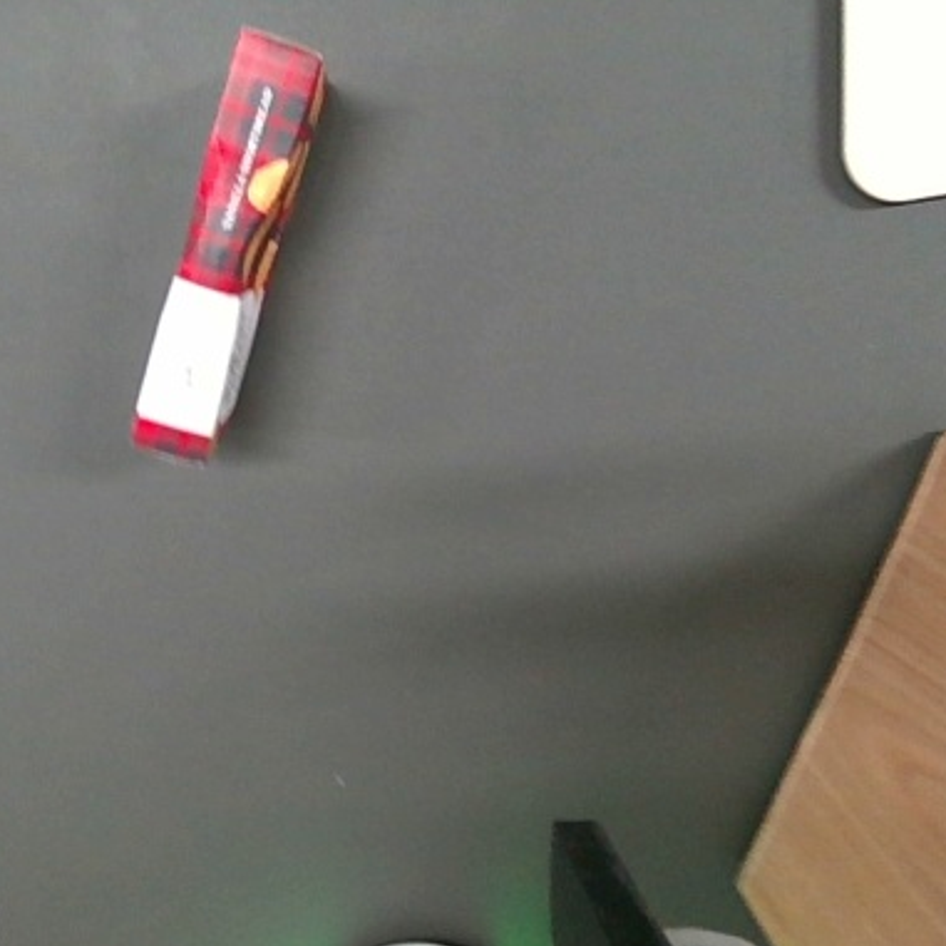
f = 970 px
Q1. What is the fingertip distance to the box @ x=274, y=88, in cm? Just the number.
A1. 39.2

